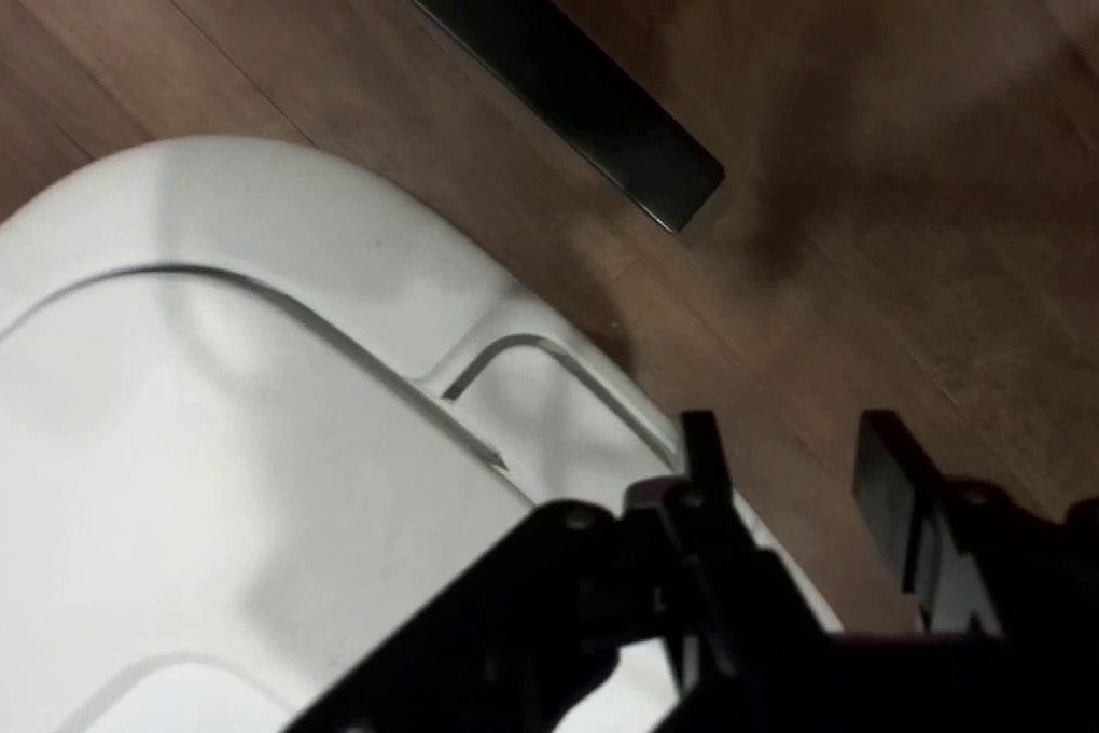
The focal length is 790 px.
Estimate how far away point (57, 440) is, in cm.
20.5
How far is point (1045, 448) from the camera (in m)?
0.94
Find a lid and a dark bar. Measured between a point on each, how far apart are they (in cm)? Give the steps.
Lid: at (153, 431), depth ≈ 20.8 cm
Dark bar: at (606, 120), depth ≈ 73.5 cm
Offset across the image ≈ 27.7 cm
Depth offset = 73.5 − 20.8 = 52.7 cm
Straight-line distance = √(offset across the image² + depth offset²) = √(27.7² + 52.7²) = 59.5 cm
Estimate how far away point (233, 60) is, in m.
0.74
